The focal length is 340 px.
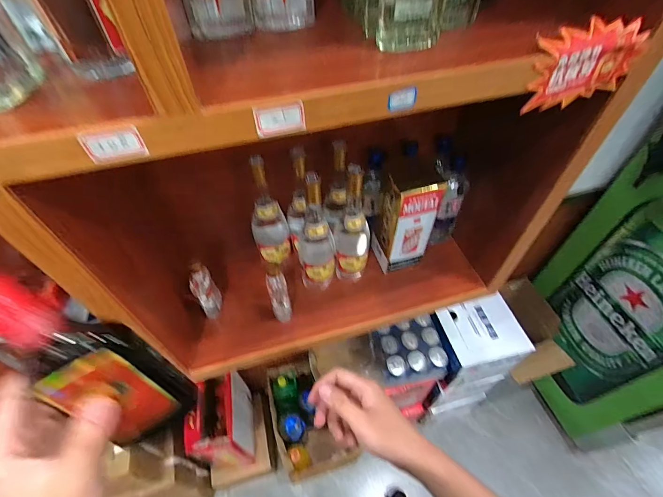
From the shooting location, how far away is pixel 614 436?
1.26 m

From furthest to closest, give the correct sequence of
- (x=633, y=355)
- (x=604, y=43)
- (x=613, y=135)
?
1. (x=633, y=355)
2. (x=613, y=135)
3. (x=604, y=43)

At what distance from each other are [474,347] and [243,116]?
98.4cm

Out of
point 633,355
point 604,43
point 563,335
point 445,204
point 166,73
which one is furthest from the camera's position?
point 563,335

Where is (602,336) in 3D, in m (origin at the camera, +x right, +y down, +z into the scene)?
(0.898, 0.291, 1.130)

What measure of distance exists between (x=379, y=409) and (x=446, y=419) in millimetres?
1308

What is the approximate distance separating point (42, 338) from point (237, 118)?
0.669ft

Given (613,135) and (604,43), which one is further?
(613,135)

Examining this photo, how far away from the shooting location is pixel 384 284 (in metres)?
0.80

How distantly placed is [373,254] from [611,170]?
2.423 ft

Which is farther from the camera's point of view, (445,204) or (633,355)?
(633,355)

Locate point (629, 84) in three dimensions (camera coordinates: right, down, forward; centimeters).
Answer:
(33.0, -18.2, 37.8)

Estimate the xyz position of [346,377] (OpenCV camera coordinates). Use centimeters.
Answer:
(1.8, 15.2, 40.4)

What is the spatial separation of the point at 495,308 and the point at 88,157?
3.604 feet

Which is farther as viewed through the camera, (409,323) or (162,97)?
(409,323)

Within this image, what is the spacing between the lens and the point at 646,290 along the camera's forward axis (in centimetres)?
95.5

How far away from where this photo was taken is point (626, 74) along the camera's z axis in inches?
14.66

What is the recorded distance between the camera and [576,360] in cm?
126.8

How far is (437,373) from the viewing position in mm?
1020

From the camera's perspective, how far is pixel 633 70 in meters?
0.37

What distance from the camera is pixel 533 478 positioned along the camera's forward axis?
1.40 metres

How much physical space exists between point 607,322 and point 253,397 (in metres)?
1.29

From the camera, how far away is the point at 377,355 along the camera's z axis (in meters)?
1.04
